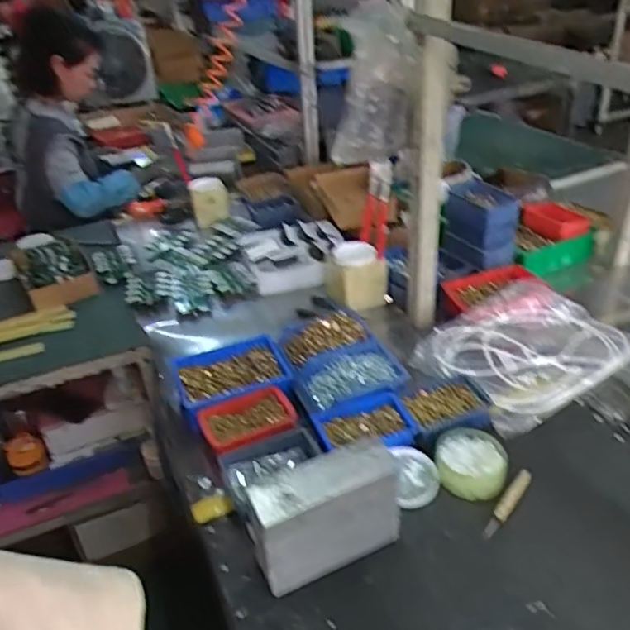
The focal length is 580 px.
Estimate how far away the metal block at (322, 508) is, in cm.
76.4
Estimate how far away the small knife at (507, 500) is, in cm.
83.8
